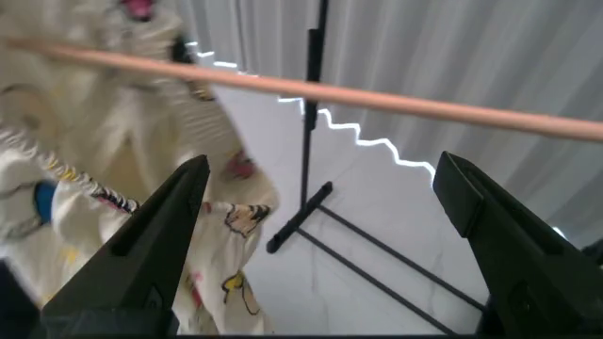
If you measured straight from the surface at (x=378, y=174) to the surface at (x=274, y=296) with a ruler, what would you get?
0.721 m
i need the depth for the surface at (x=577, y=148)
1.006 m
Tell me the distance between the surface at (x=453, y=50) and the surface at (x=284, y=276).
1.021 m
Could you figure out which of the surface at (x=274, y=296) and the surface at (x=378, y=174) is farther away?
the surface at (x=378, y=174)
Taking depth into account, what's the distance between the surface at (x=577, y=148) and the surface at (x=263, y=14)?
1.431 m
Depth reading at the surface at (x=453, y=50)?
1.094 m
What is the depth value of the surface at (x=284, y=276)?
1.074 m
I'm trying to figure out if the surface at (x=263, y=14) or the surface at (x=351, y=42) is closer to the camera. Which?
the surface at (x=351, y=42)
